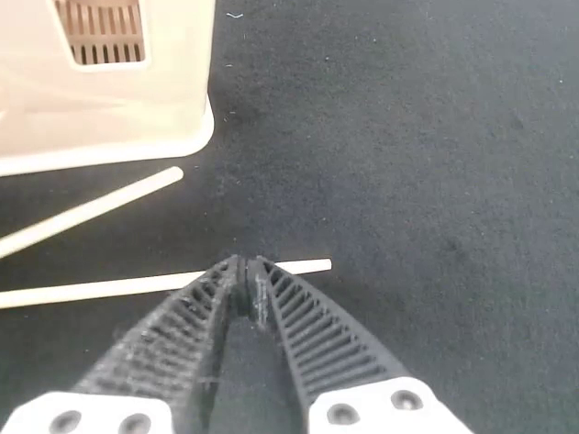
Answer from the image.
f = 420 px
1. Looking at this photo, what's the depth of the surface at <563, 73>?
roughly 26 centimeters
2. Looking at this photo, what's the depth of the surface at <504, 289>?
roughly 20 centimeters
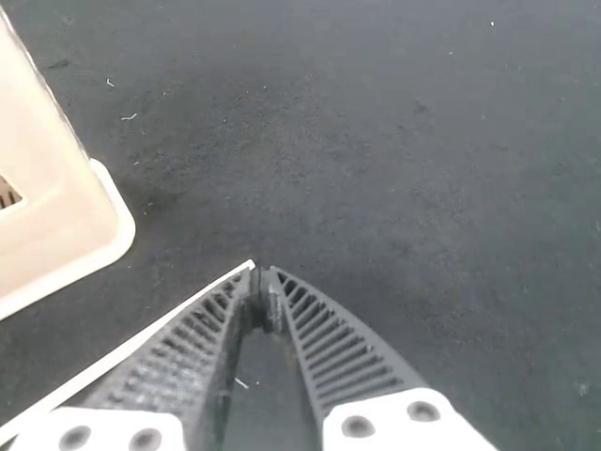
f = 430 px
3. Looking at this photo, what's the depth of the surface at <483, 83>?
roughly 26 centimeters
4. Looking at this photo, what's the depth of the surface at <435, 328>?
roughly 18 centimeters
